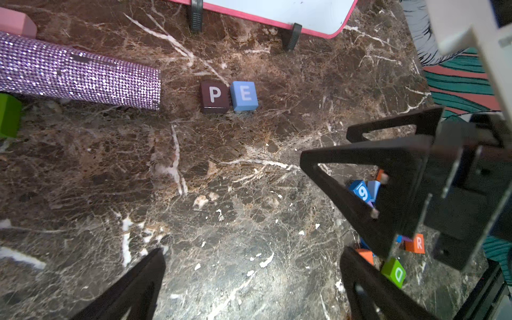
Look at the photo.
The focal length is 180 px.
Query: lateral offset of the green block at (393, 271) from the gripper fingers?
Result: 0.216 m to the right
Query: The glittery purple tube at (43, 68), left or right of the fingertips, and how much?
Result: 0.150 m to the left
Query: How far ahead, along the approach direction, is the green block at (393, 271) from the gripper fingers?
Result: about 0.105 m
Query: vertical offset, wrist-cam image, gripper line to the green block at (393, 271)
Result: 0.181 m down
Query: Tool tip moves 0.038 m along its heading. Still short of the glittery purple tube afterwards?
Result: yes
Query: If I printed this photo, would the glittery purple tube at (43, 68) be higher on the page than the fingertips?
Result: yes
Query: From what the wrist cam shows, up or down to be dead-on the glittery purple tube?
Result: up
